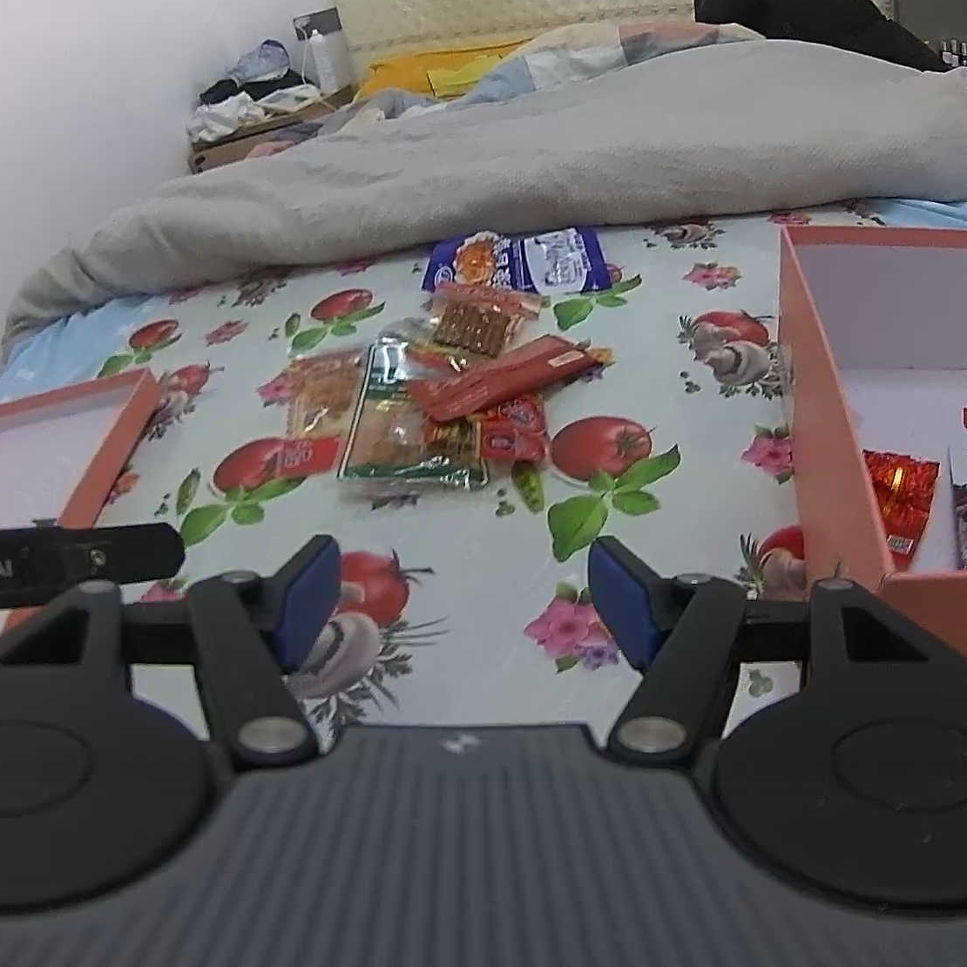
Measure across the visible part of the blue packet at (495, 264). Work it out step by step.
Physical span: about 17.7 cm
Edge pixels: (427, 267), (604, 260)
Span in the image = sqrt((604 - 427)^2 + (267 - 260)^2) = 177 px
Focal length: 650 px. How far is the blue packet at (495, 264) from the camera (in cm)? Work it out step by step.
Depth = focal length * physical span / span in the image = 650 * 17.7 / 177 = 65.0 cm
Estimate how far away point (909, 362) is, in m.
0.407
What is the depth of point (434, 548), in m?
0.373
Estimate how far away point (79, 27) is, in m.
1.298
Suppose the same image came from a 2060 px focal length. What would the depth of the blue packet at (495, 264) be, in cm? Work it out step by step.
Depth = focal length * physical span / span in the image = 2060 * 17.7 / 177 = 206.0 cm
